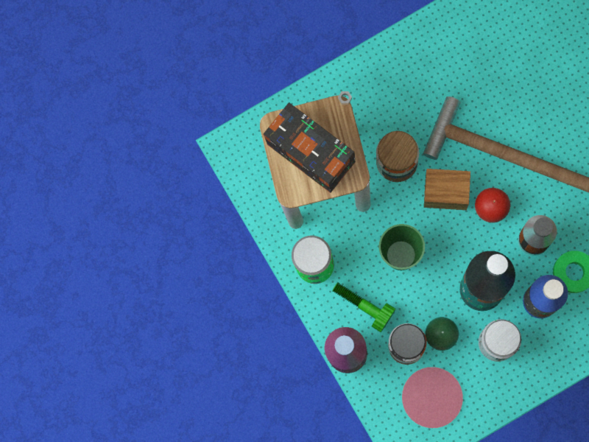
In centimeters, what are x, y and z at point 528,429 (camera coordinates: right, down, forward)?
(52.8, 46.9, 285.8)

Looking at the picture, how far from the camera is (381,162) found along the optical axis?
2136 millimetres

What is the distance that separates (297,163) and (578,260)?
0.532 m

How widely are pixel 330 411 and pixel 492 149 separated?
941mm

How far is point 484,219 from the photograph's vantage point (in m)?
2.153

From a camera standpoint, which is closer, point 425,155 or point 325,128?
point 325,128

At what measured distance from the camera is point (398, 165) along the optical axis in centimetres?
211.6

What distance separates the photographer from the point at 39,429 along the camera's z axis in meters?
2.934

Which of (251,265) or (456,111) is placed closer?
(456,111)

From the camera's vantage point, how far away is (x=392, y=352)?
2066 millimetres

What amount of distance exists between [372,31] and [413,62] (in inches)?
32.28

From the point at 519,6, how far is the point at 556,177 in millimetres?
320

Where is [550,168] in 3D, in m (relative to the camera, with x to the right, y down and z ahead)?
(0.438, -0.090, 2.170)

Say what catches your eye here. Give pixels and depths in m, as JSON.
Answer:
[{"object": "jar", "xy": [499, 340], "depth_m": 2.051}, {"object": "can", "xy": [313, 259], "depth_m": 2.073}]

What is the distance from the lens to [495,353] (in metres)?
2.048

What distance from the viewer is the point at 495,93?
2225 mm

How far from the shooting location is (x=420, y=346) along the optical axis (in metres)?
2.046
